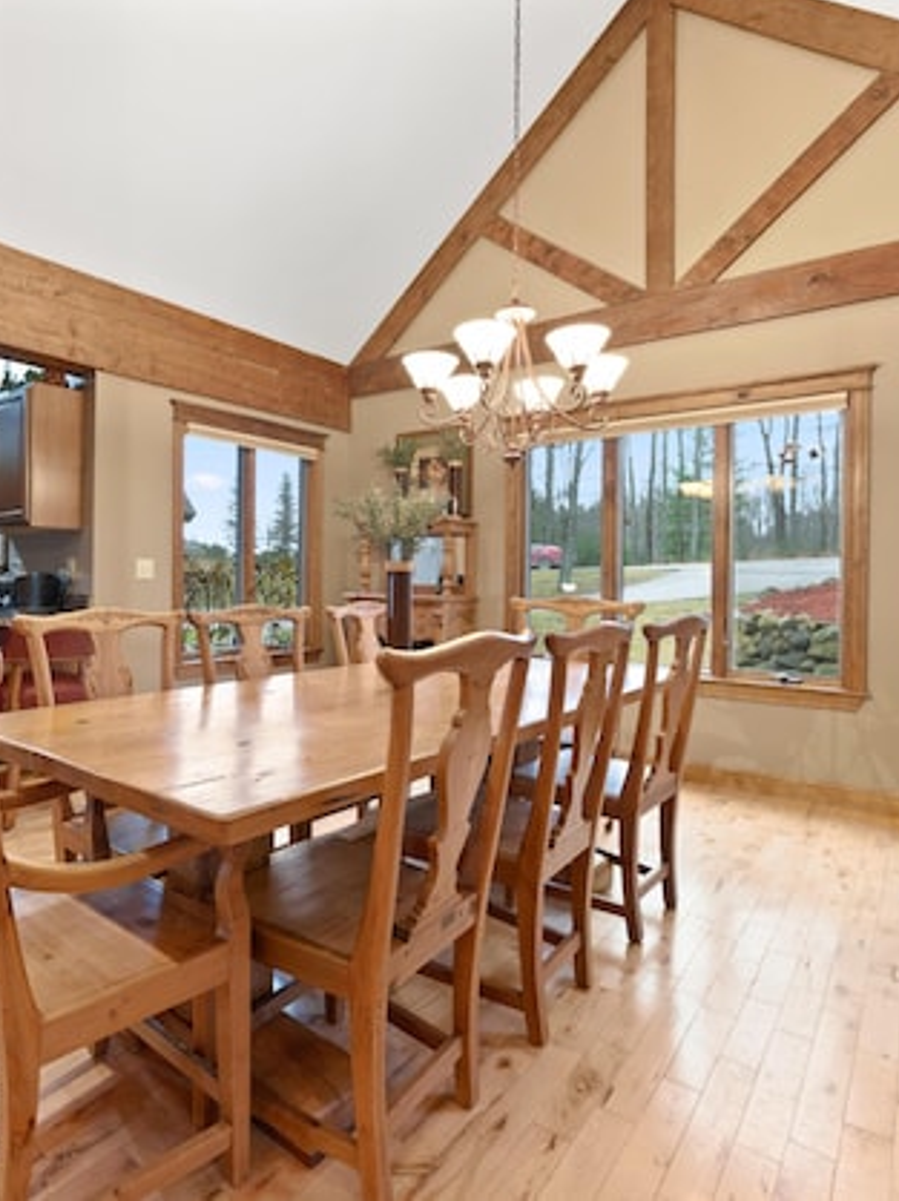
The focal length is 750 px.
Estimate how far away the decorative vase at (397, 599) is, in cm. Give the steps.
Endpoints: (398, 560), (398, 649)
Real size ≈ 34.5 cm
Apparent size = 649 - 560 = 89 px
Depth = focal length * real size / apparent size = 750 * 34.5 / 89 = 290.7 cm
